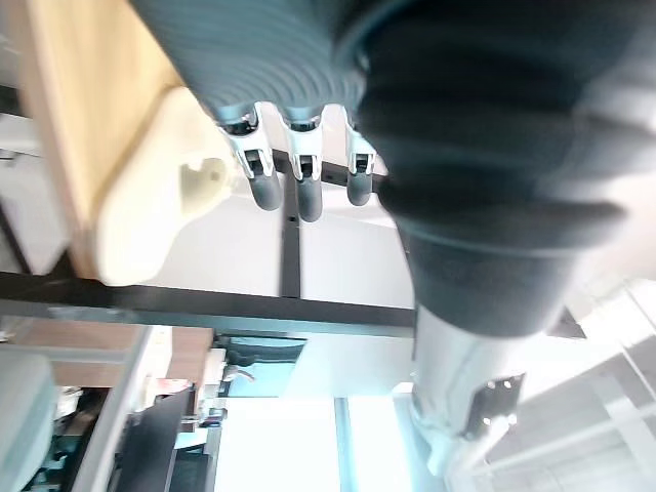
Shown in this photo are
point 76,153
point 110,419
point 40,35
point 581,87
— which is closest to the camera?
point 581,87

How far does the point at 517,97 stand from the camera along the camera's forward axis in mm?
42

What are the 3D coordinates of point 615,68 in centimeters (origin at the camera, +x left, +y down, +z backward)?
(-3.4, -2.3, -3.7)

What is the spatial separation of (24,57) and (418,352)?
209 mm

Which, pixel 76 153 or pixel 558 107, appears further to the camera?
pixel 76 153

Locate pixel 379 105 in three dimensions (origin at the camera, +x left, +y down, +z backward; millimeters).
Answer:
(-7, -25, -51)

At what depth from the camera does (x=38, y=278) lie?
216mm

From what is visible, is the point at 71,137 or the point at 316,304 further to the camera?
the point at 316,304

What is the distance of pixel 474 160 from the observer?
46mm

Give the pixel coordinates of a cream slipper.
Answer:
[155, 227]

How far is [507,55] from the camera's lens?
0.04 m

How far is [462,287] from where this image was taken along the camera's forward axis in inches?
2.05

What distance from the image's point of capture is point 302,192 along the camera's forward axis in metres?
0.15

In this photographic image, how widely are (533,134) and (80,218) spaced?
0.808 ft

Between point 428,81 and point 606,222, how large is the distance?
3.3cm

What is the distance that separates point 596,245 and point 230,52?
72 mm

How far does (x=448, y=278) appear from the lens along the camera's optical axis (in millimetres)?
53

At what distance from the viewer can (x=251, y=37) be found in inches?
2.16
